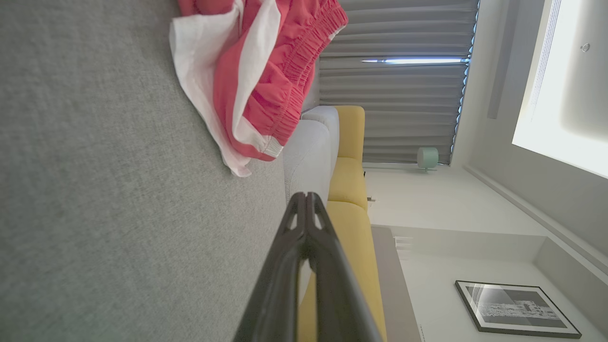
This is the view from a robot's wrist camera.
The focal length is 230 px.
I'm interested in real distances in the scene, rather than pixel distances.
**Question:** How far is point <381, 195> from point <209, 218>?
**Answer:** 2.46 meters

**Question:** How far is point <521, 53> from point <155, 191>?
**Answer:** 3.37 meters

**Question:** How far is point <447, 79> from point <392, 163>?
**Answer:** 1.39 meters

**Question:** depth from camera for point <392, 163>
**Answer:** 3.50 meters

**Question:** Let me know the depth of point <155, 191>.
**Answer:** 0.14 meters

